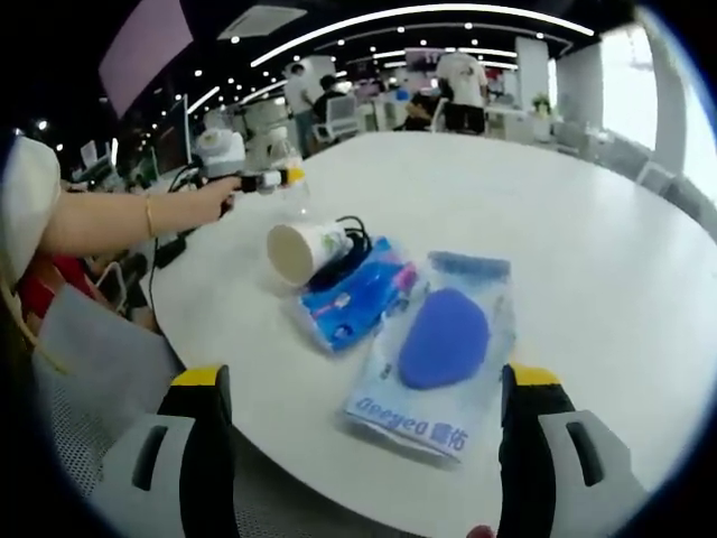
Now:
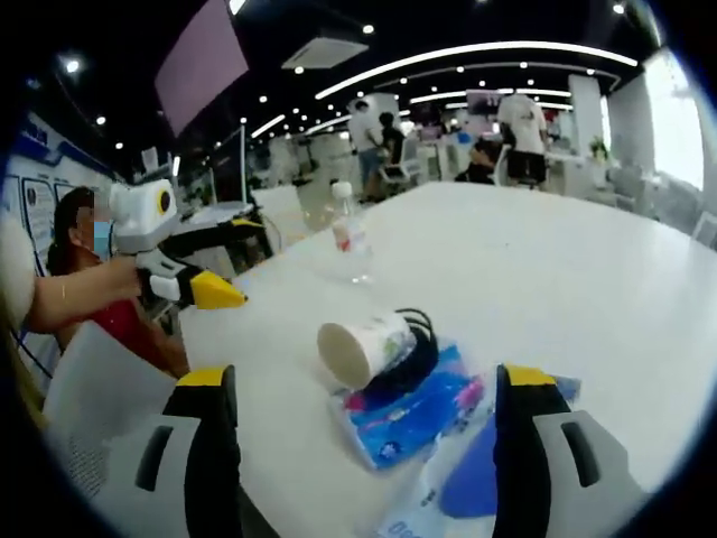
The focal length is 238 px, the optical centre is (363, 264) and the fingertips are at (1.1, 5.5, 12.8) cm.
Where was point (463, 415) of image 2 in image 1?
[403, 295]
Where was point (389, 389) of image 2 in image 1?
[331, 279]
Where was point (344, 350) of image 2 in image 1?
[290, 247]
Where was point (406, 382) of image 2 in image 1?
[345, 270]
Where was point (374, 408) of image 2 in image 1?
[321, 293]
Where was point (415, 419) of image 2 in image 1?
[359, 302]
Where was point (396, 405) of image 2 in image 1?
[339, 288]
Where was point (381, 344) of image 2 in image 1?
[321, 239]
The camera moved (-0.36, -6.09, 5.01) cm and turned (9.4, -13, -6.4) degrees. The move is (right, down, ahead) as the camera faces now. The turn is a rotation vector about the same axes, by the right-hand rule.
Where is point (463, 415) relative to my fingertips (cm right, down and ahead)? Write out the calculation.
In image 1: (403, 295)
Lens distortion: too large to triangulate
Depth by eye ≈ 17.4 cm
Right of the camera ≈ 9.3 cm
Down from the camera ≈ 14.0 cm
From the fingertips = (right, down, depth) − fingertips = (9.3, 14.0, 17.4) − (1.1, 5.5, 12.8) = (8.2, 8.5, 4.6) cm
If I closed now, would that point be between the fingertips? no
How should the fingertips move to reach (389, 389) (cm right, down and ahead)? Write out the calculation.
In image 1: (331, 279)
Lens distortion: too large to triangulate
Depth by eye ≈ 20.3 cm
Right of the camera ≈ 2.5 cm
Down from the camera ≈ 11.9 cm
From the fingertips = (right, down, depth) − fingertips = (2.5, 11.9, 20.3) − (1.1, 5.5, 12.8) = (1.4, 6.4, 7.5) cm
If I closed now, would that point be between the fingertips? no
